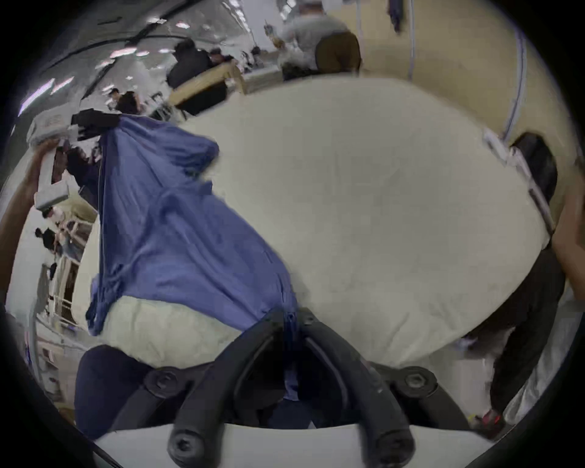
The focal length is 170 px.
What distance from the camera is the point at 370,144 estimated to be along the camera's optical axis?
1.062 feet

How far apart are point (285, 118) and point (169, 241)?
0.48 m

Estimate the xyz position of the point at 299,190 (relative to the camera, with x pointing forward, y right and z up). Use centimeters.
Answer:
(28.9, 1.1, 7.5)

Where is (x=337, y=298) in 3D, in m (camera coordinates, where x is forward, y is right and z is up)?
(0.193, 0.053, -0.076)

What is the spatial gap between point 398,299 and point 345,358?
0.16 m

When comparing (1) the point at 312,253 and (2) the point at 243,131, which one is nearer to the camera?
(1) the point at 312,253

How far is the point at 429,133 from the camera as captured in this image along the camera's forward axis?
32.3cm

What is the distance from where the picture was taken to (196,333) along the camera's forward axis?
7.68 inches

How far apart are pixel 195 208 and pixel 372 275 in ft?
0.92

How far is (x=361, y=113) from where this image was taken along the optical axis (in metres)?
0.41

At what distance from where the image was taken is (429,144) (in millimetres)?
299

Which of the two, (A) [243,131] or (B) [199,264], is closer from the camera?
(B) [199,264]

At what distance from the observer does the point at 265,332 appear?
0.261 feet

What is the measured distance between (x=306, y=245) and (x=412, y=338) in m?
0.19

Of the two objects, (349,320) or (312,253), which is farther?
(312,253)

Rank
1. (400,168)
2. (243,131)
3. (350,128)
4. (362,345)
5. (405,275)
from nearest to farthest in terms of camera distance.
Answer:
(362,345)
(405,275)
(400,168)
(350,128)
(243,131)

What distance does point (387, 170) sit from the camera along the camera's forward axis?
0.28 m

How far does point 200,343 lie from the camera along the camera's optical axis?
0.19 meters

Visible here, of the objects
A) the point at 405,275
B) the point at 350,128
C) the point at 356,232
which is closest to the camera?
the point at 405,275

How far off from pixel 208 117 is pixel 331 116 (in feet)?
2.49

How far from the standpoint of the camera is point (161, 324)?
208 mm

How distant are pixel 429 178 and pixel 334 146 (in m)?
0.21

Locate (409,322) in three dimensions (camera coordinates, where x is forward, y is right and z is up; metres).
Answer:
(0.158, 0.140, -0.105)
